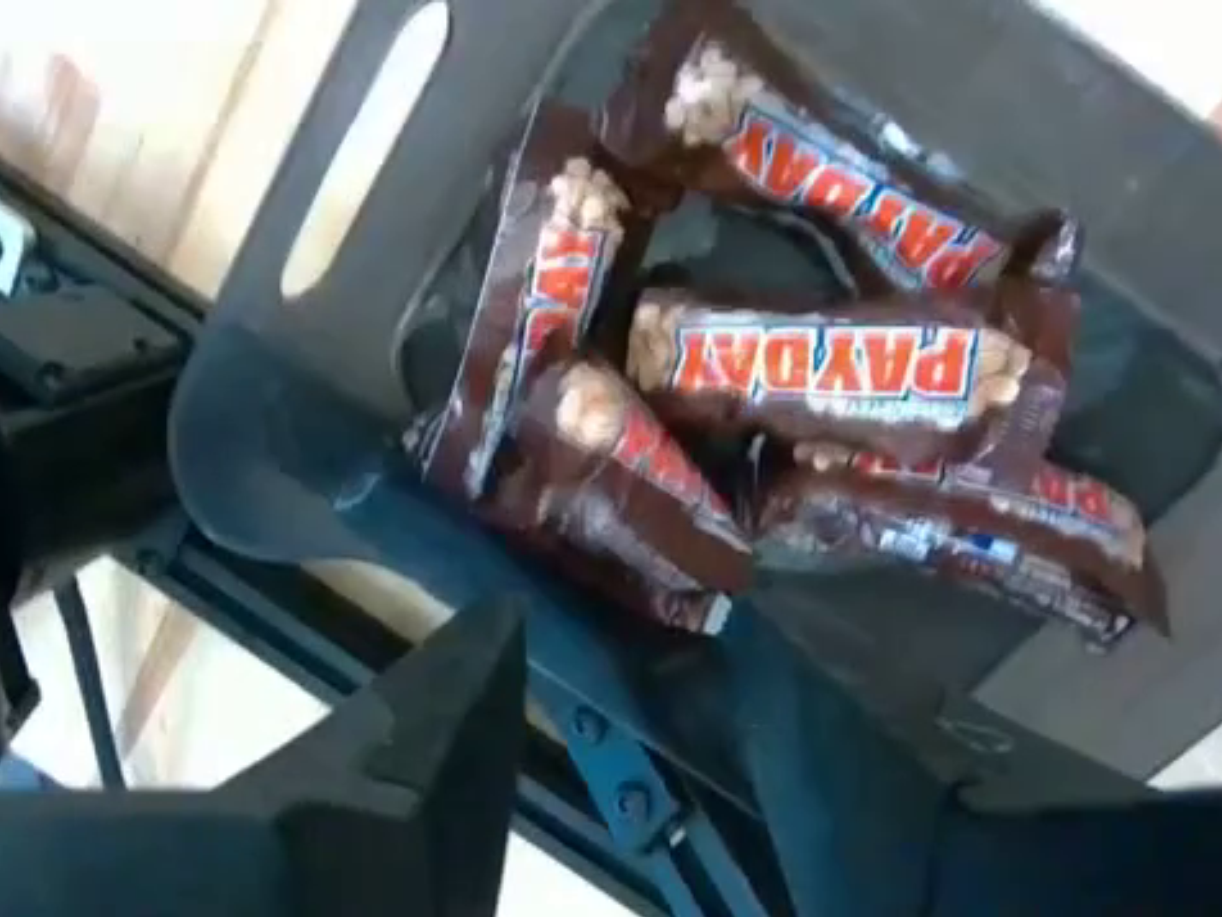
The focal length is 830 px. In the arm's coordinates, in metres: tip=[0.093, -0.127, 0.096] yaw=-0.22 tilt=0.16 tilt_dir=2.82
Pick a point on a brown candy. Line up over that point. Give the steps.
Brown candy: at (720, 116)
Where the gripper would land: (653, 476)
Gap right in the picture ≈ 0.009 m
Gap up in the picture ≈ 0.065 m
Picture right, in the arm's axes = (cos(yaw), sin(yaw)) = (cos(-0.22), sin(-0.22)) = (0.976, -0.218)
Picture up, in the arm's axes = (-sin(yaw), cos(yaw)) = (0.218, 0.976)
Move = gap right × picture right + gap up × picture up = 0.009 × (0.976, -0.218) + 0.065 × (0.218, 0.976) = (0.023, 0.061) m
Goal = tip + move = (0.093, -0.127) + (0.023, 0.061) = (0.116, -0.066) m
Distance to move = √(0.023² + 0.061²) = 0.065 m
Lined up before moving (within 0.02 m)? 0.065 ≥ 0.02, so no
